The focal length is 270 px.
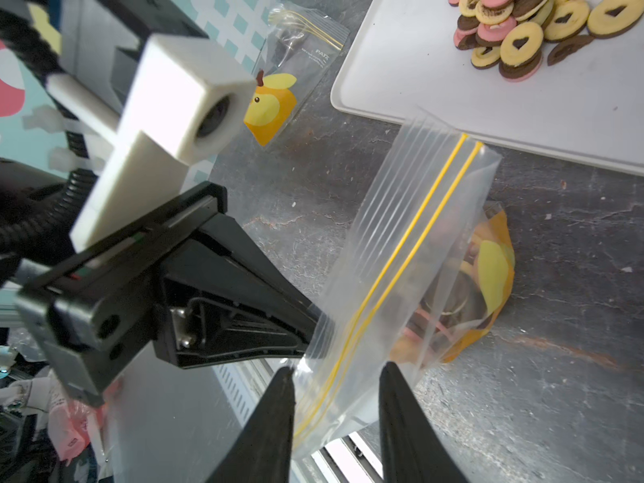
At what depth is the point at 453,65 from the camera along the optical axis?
0.912 ft

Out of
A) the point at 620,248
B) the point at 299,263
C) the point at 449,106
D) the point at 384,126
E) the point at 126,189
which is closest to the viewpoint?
the point at 126,189

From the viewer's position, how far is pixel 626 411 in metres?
0.157

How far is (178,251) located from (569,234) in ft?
0.830

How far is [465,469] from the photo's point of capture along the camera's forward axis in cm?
20.4

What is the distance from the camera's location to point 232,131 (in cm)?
10.6

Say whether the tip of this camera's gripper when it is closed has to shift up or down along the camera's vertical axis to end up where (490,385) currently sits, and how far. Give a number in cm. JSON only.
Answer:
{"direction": "down", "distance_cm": 5.4}

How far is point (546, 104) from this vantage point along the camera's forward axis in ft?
0.703

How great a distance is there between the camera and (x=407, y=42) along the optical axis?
327mm

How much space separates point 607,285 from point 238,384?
1.368 feet

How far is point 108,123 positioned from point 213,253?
5.7 cm

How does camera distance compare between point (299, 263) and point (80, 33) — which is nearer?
point (80, 33)

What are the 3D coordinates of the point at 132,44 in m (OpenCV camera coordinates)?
(-0.055, -0.054, 0.080)

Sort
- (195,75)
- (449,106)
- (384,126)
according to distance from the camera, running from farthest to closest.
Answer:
(384,126), (449,106), (195,75)

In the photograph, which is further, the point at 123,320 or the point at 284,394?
the point at 123,320

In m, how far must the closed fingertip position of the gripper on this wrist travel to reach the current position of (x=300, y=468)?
0.271

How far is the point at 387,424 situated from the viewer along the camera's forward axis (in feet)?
0.246

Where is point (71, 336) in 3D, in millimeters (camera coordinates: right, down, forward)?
(-87, 31, 98)

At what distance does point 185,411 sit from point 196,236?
47.3 centimetres

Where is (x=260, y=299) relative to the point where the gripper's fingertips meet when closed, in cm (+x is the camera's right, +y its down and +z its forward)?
(-3.2, -2.4, 2.6)

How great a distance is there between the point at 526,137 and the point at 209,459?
53.6 cm

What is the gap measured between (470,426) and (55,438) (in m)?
0.950

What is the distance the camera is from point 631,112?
178mm

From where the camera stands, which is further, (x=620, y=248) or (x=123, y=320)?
(x=620, y=248)

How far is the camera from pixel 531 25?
21.2 cm

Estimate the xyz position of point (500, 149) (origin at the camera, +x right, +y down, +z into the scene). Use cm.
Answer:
(16.0, -7.6, 23.3)

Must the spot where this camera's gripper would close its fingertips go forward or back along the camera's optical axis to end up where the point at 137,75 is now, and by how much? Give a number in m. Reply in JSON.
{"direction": "back", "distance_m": 0.017}
